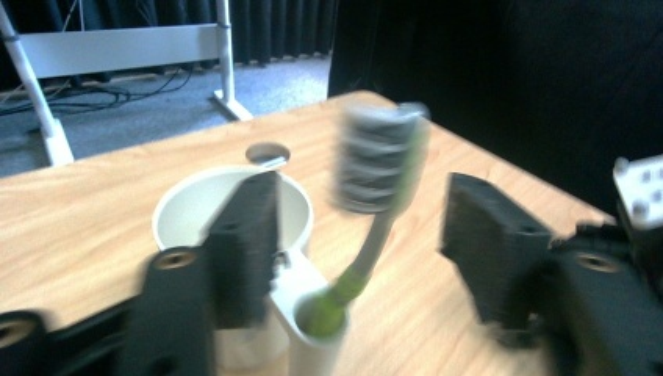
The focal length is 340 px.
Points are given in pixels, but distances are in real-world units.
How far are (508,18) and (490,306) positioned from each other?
4.078ft

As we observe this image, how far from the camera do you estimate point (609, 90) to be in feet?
3.039

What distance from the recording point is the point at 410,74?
1422 mm

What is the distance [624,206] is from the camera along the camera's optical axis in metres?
0.180

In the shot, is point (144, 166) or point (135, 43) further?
point (135, 43)

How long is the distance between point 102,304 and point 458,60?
1309 millimetres

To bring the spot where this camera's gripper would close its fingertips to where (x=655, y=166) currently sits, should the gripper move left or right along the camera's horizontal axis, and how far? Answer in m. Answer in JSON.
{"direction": "right", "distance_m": 0.168}

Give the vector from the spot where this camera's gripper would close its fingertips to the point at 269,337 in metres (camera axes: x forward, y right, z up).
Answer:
(0.069, -0.043, -0.073)

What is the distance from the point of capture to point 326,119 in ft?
1.539

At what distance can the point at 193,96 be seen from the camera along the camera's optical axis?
1.851m

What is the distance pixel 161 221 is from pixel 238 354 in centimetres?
8.7

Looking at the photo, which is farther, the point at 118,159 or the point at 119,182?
the point at 118,159

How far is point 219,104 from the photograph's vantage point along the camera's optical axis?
1802 millimetres

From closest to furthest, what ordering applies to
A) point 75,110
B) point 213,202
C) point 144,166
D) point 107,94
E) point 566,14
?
1. point 213,202
2. point 144,166
3. point 566,14
4. point 75,110
5. point 107,94

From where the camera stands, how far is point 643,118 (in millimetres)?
888

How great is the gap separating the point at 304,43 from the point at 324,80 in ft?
1.446

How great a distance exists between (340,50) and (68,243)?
159.1cm

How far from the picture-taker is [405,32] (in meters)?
1.376

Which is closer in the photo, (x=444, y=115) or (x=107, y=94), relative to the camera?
(x=444, y=115)

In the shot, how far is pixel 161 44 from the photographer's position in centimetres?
144.7

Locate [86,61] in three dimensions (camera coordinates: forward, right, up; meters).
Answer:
(1.328, -0.966, 0.499)

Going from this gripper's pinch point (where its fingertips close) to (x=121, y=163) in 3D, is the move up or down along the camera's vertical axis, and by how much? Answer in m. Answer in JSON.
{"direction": "up", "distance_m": 0.032}

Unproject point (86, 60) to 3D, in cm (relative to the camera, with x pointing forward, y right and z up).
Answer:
(132.6, -96.4, 50.4)

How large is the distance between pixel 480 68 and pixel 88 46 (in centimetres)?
147.3

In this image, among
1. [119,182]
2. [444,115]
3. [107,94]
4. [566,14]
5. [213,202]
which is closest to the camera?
[213,202]

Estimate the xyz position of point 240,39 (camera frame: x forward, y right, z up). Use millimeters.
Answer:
(2163, -586, 948)

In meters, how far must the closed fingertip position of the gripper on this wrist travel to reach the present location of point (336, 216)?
0.206
